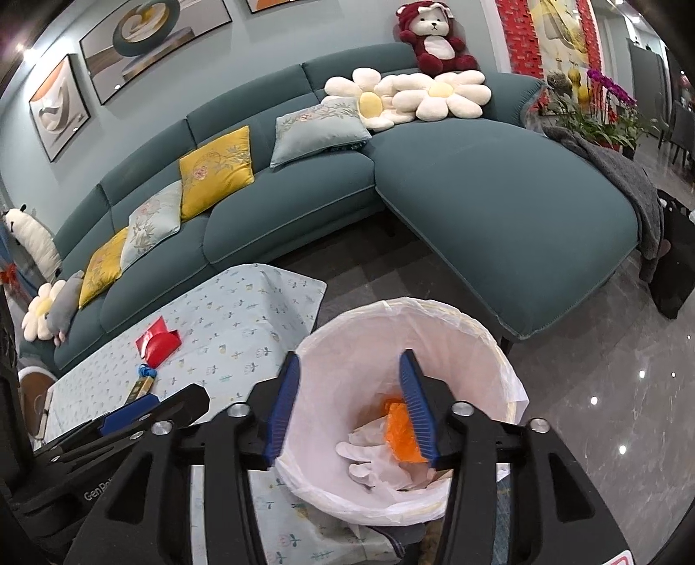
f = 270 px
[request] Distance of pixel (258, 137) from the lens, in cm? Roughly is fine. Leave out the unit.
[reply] 115
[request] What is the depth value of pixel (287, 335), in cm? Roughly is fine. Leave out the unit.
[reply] 43
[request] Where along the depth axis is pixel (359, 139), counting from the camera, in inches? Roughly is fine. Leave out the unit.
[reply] 37
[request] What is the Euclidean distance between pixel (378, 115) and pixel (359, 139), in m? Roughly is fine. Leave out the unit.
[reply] 0.38
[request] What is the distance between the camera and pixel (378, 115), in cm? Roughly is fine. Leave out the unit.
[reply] 115
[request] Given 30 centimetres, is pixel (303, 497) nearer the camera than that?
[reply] yes
